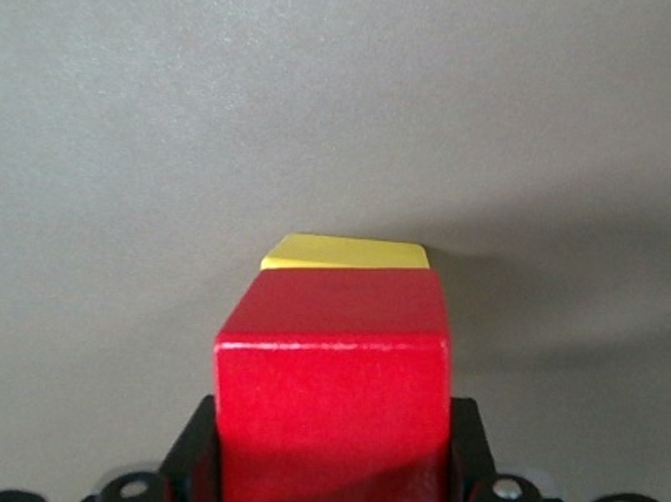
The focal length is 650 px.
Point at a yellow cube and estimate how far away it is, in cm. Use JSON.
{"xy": [300, 248], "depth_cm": 21.1}
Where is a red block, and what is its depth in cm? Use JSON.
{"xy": [330, 356], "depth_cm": 13.2}
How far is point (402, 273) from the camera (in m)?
0.174
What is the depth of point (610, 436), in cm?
23.8
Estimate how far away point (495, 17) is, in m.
0.222
